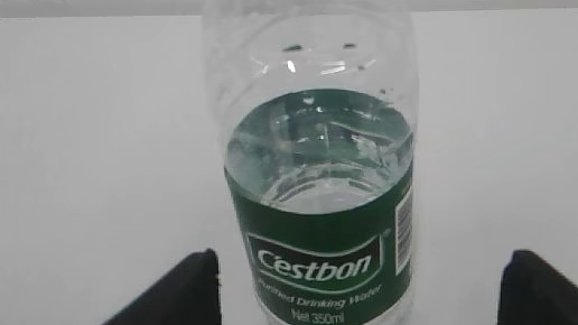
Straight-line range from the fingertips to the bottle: 25 cm.
